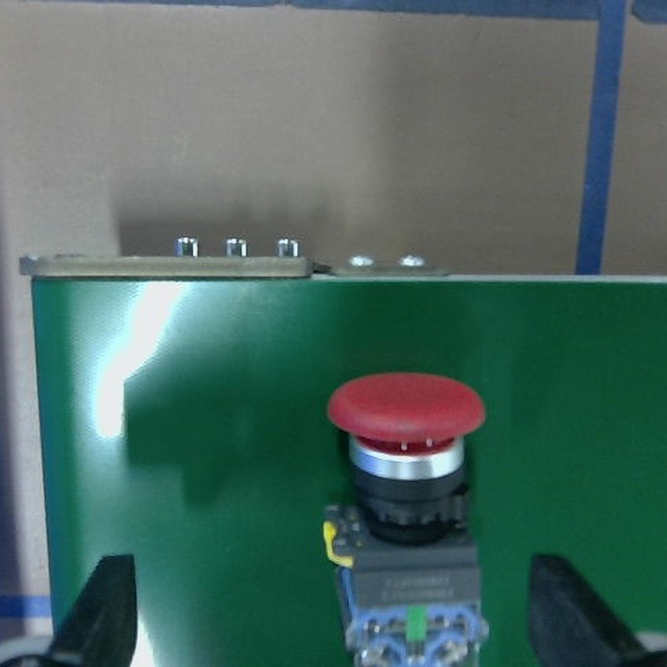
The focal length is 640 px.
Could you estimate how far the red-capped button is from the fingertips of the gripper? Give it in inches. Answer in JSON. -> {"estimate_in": 1.7}
